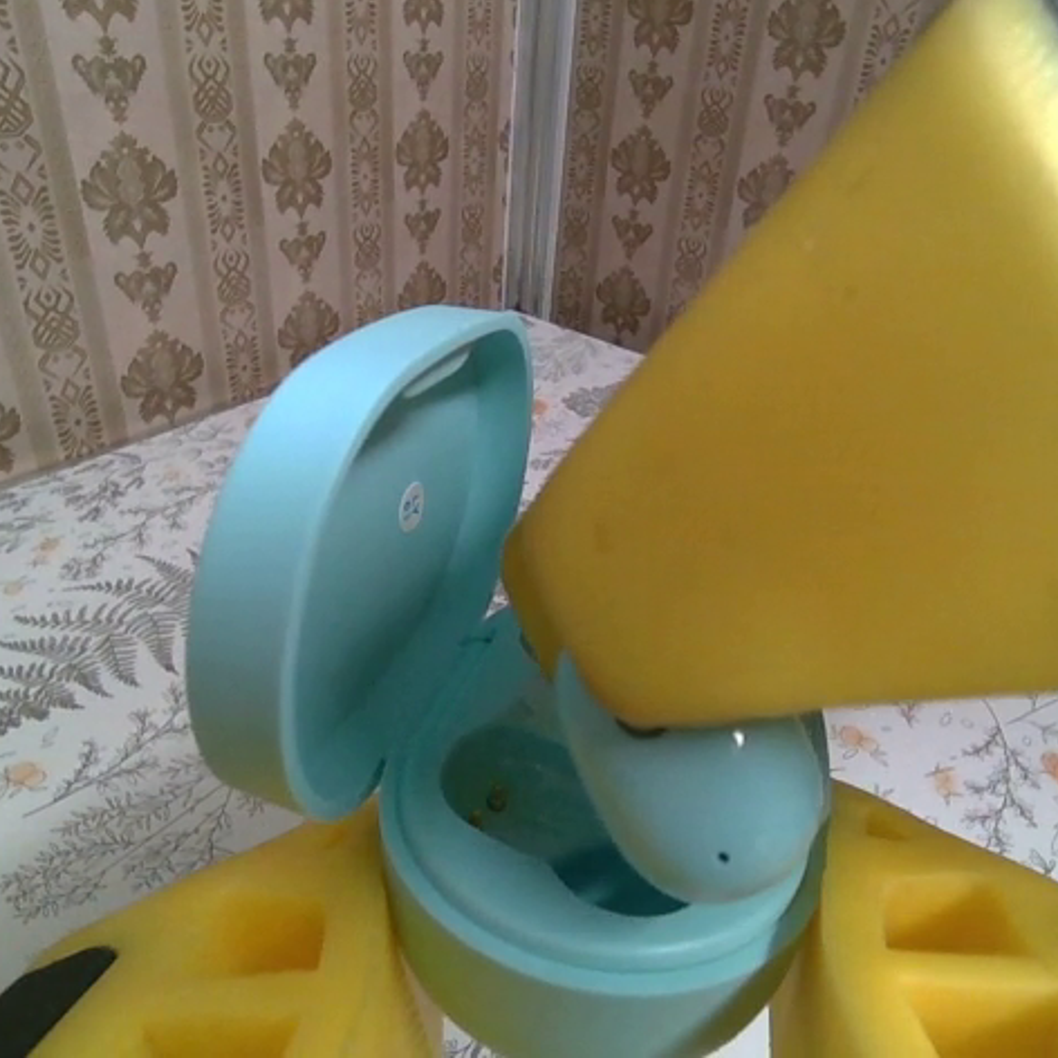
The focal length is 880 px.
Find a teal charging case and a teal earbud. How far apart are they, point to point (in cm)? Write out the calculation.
Teal charging case: at (599, 935), depth ≈ 6.2 cm
Teal earbud: at (722, 812), depth ≈ 5.7 cm
Gap in the image plane ≈ 1.3 cm
Depth gap = 6.2 - 5.7 = 0.5 cm
Total distance = sqrt(gap in the image plane^2 + depth gap^2) = sqrt(1.3^2 + 0.5^2) = 1.4 cm
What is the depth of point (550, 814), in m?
0.069
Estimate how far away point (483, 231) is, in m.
0.904
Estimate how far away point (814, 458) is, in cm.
4.2
